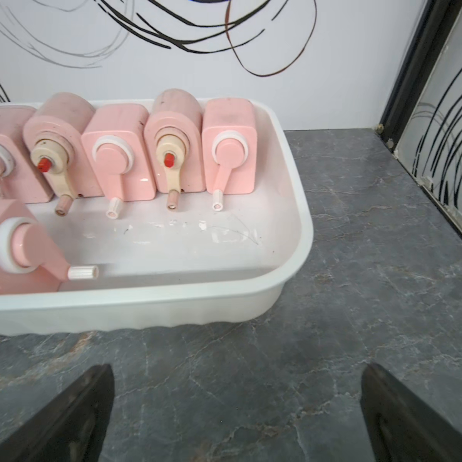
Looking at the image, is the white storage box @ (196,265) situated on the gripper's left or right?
left

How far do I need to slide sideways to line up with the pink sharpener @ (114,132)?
left 11.3 cm

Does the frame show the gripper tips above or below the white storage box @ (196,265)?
below

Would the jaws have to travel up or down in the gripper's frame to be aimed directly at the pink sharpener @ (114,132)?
up

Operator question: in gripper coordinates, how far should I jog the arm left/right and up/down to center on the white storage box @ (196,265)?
left 3.7 cm, down 4.3 cm

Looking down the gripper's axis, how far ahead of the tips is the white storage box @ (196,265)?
13.3 cm

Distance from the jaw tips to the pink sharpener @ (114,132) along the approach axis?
18.4 cm

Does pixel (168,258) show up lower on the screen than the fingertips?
no

